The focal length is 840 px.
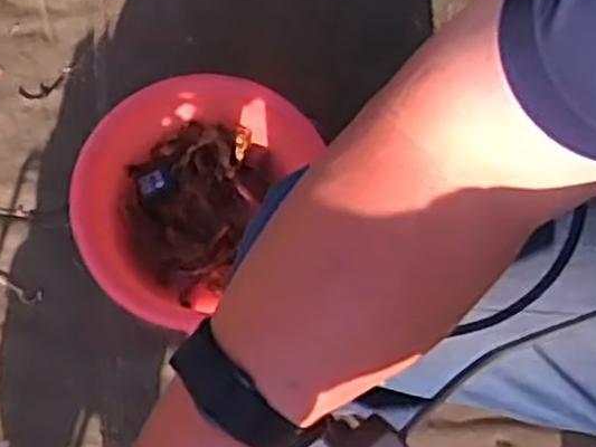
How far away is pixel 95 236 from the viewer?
0.862 m

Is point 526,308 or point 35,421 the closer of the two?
point 526,308

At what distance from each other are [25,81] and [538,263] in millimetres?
678

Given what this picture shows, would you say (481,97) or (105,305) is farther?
(105,305)

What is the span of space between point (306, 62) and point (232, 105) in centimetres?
14.4

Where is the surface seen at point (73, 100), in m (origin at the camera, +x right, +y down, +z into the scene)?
(-0.259, -0.143, 0.939)

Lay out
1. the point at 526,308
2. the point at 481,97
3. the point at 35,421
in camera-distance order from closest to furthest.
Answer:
the point at 481,97 < the point at 526,308 < the point at 35,421

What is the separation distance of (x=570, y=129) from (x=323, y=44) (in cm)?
72.8

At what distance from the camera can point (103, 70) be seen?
94.1 centimetres

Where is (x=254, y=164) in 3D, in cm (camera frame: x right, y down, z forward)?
(-4.9, -6.5, 91.7)

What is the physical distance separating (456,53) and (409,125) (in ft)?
0.112

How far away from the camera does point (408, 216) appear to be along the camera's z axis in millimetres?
355

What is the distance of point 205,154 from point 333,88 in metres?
0.184

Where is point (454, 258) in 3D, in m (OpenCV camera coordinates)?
(0.064, 0.014, 0.370)

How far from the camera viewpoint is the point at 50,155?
93.7cm

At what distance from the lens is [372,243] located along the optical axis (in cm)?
36.1

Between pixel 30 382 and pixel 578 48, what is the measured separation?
0.725m

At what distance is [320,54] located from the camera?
0.994 m

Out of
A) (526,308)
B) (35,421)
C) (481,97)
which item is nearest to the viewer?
(481,97)

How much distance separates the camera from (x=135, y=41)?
0.945 m

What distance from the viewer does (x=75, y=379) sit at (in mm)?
870

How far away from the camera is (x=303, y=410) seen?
0.384 m
